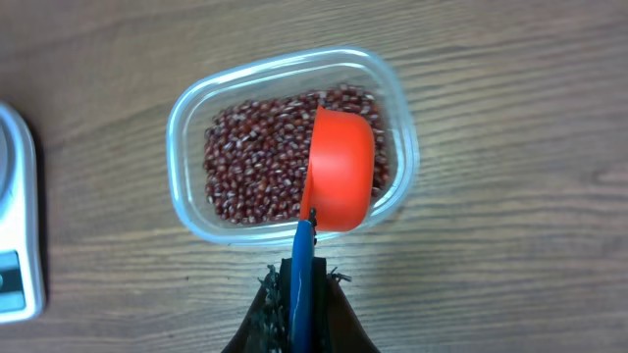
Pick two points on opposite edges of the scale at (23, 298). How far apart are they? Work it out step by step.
Real size: about 18.8 cm
Edge pixels: (22, 120), (22, 320)
Size in pixels = 320 - 120 = 200 px
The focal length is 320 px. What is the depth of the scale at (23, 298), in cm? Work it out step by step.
Distance = focal length * real size / size in pixels = 320 * 18.8 / 200 = 30.1 cm
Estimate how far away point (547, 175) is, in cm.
23.9
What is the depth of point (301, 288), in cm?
7.4
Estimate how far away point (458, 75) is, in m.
0.261
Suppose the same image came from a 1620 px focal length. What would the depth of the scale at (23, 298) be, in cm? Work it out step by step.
Distance = focal length * real size / size in pixels = 1620 * 18.8 / 200 = 152.3 cm
